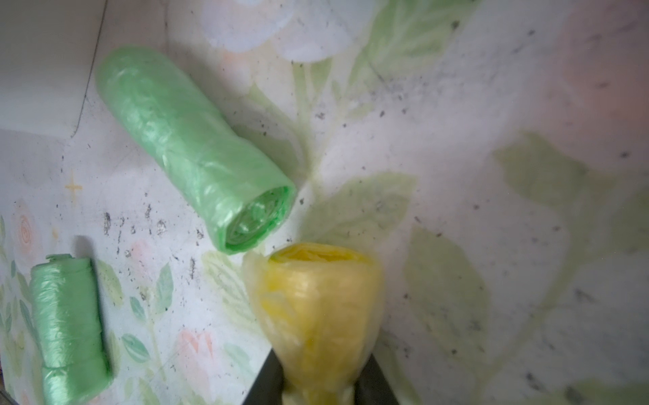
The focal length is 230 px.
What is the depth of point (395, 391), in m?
0.091
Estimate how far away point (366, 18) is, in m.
0.085
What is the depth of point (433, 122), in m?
0.079
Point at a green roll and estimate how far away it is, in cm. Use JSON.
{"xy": [233, 184], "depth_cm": 8.1}
